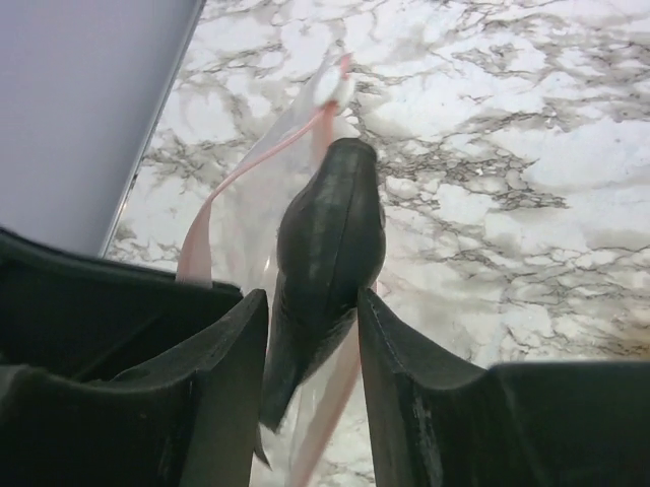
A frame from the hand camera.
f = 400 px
Query: How far away along the pointing direction is the fish from the gripper fingertips?
Result: 10 mm
Query: Does the ray from the fingers go within 30 mm of the fish? Return a boolean.
Result: true
